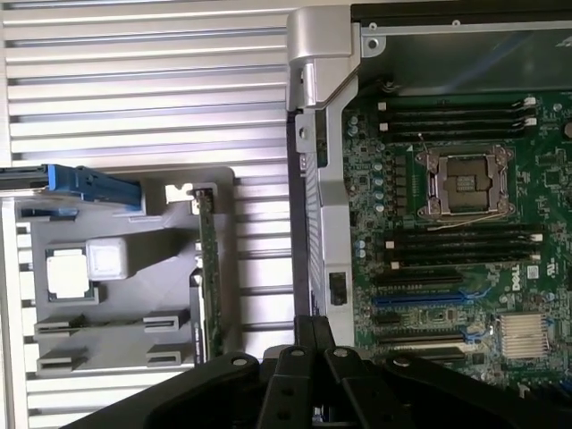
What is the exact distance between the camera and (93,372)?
0.381 m

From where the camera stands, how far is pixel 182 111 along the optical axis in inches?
14.82

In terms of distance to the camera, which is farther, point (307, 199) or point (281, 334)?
point (281, 334)

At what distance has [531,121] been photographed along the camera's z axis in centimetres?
34.0

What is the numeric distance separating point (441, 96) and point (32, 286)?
1.552ft

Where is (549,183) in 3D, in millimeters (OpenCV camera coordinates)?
(270, -36, 359)

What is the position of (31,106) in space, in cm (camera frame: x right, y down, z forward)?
(-27.5, -12.0, 37.6)

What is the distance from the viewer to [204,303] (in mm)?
300

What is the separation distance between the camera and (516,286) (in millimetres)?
361

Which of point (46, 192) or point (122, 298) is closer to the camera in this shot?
point (46, 192)

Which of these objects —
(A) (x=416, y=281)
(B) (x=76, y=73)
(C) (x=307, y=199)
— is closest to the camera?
(C) (x=307, y=199)

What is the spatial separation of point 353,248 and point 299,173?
93 mm

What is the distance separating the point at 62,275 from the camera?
0.356m

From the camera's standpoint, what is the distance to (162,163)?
0.377 meters

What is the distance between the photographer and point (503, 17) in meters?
0.208

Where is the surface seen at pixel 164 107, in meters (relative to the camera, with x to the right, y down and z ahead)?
(-0.131, -0.118, 0.376)

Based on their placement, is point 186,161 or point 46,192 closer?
point 46,192

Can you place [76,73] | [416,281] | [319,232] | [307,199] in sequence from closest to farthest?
[319,232] → [307,199] → [416,281] → [76,73]

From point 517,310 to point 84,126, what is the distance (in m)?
0.496

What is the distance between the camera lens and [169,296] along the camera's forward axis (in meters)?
0.373

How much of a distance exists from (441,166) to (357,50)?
0.188m

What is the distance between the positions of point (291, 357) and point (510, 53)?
273mm

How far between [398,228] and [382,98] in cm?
13.0
